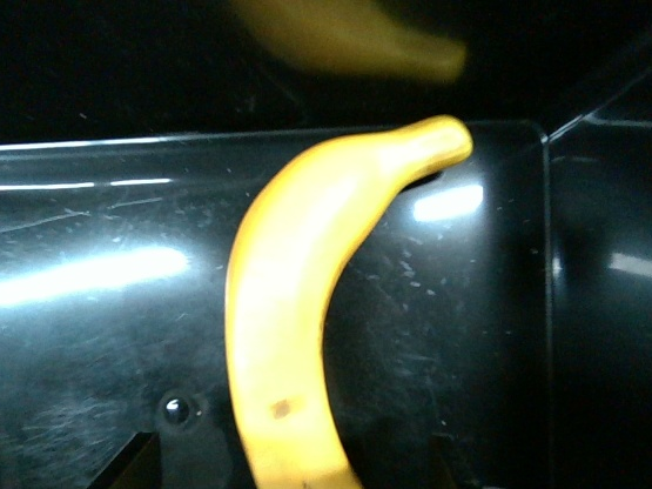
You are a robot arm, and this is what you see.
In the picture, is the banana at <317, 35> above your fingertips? yes
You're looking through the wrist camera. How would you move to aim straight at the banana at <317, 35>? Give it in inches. right by 0 / up by 5
